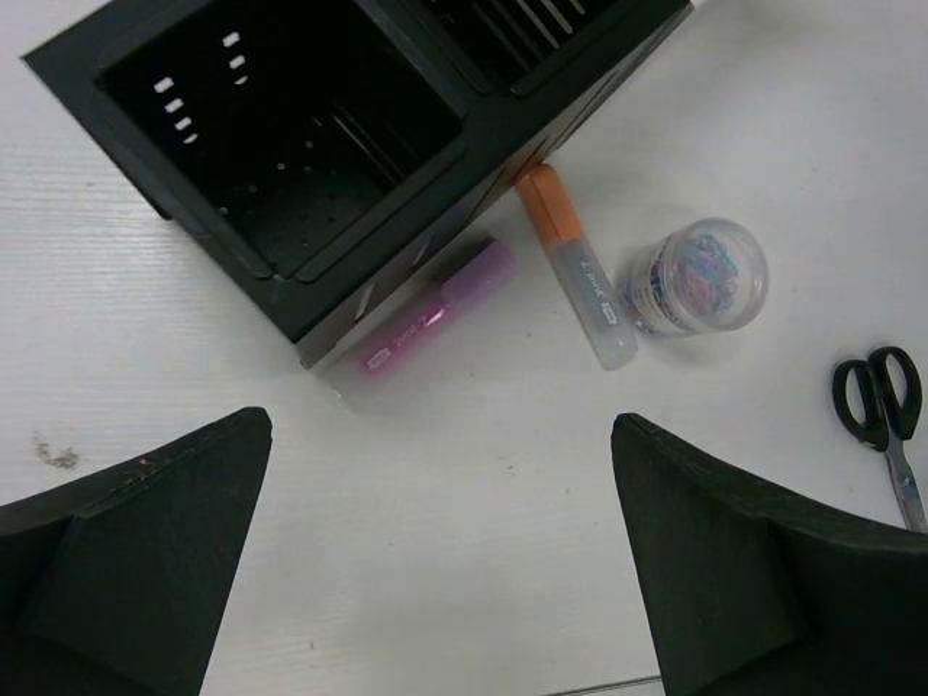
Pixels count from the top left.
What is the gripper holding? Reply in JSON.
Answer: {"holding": null}
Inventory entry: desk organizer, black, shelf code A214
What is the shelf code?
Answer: The shelf code is A214.
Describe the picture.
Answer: A black compartmented organizer, a pink marker, an orange-capped marker, a clear jar of small colourful items and black-handled scissors lie on a white surface, with dark gripper fingers in the foreground.
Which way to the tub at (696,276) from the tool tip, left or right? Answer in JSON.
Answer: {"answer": "right"}
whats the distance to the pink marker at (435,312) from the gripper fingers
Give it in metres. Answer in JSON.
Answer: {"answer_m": 0.144}
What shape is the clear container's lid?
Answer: The clear container's lid is round.
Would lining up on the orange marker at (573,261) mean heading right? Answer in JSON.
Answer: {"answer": true}
